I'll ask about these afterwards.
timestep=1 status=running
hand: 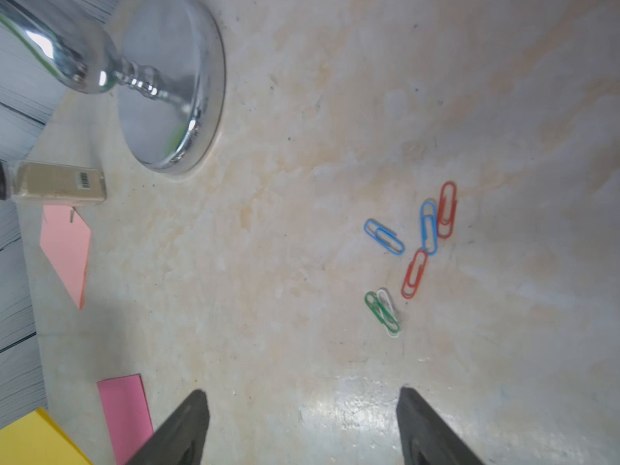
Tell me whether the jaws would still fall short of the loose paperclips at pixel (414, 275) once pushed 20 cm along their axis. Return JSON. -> {"estimate": false}
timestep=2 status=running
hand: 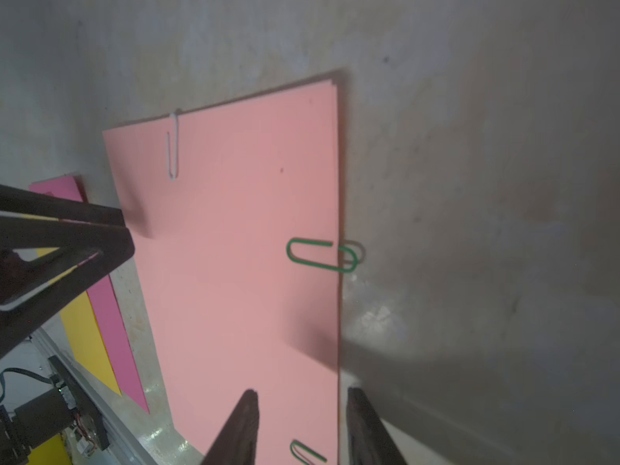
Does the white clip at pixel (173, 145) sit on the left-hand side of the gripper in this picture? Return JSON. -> {"estimate": true}
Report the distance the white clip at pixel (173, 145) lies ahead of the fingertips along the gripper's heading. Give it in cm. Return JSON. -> {"estimate_cm": 6.0}
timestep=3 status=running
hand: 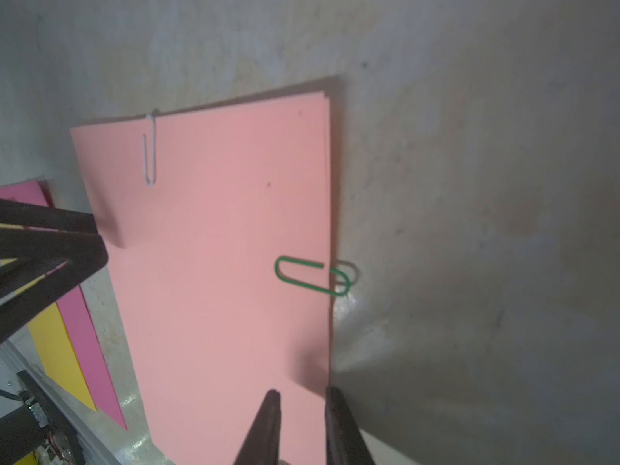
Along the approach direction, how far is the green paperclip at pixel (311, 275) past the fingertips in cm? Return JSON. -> {"estimate_cm": 0.5}
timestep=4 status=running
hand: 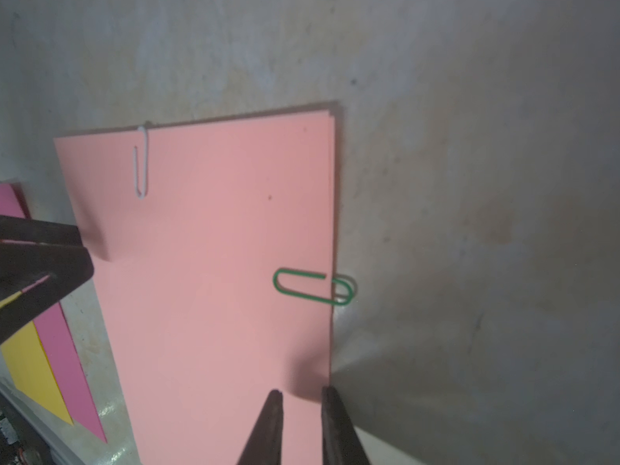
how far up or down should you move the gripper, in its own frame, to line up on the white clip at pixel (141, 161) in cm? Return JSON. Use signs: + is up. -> {"up_cm": 6.9}
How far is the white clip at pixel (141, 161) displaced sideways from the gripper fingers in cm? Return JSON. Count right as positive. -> {"right_cm": -6.5}
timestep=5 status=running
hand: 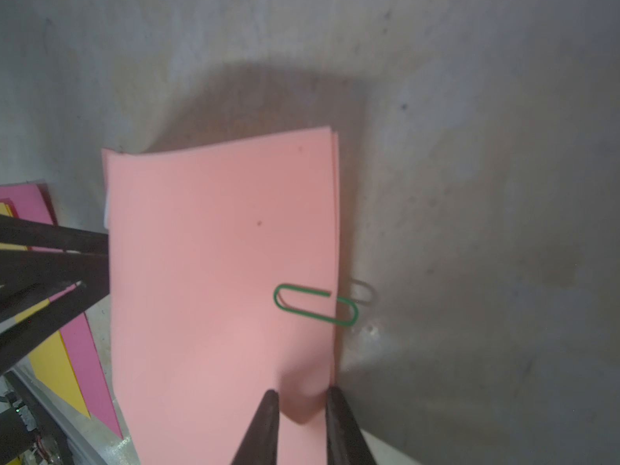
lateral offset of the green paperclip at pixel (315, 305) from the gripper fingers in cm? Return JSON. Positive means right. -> {"right_cm": 0.3}
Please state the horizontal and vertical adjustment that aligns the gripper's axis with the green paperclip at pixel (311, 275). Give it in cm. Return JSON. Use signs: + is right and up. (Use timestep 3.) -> {"right_cm": 0.2, "up_cm": 4.4}
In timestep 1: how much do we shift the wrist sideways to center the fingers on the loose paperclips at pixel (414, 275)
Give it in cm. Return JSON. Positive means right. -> {"right_cm": 6.3}
